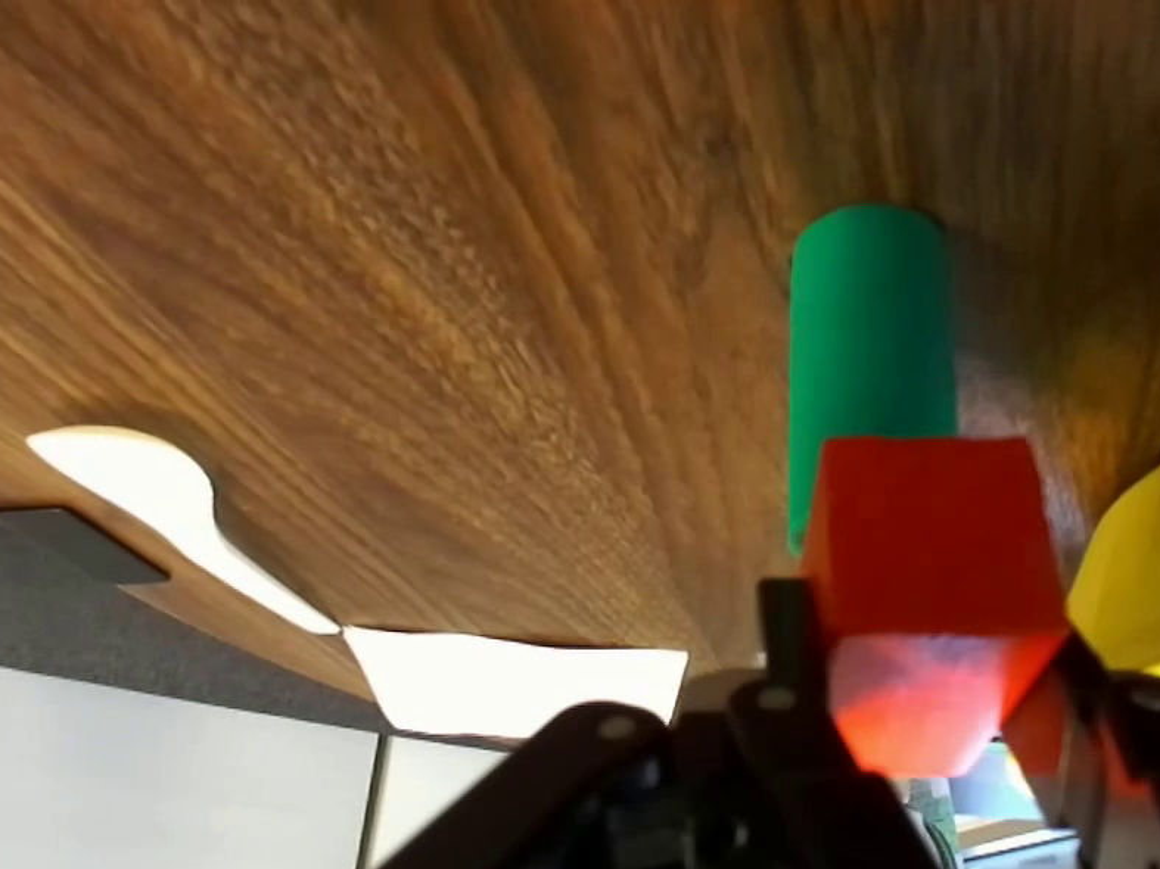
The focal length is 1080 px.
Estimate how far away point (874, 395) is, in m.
0.173
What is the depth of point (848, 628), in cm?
13.4
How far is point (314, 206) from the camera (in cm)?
19.8
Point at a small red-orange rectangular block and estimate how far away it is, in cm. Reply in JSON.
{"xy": [936, 542], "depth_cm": 14.0}
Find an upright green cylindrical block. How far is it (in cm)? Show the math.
Pixel: (868, 340)
Edges: (789, 380), (955, 380)
Apparent span = 955 - 789 = 166 px
True span ~ 2.8 cm
Depth = focal length * true span / apparent span = 1080 * 2.8 / 166 = 18.2 cm
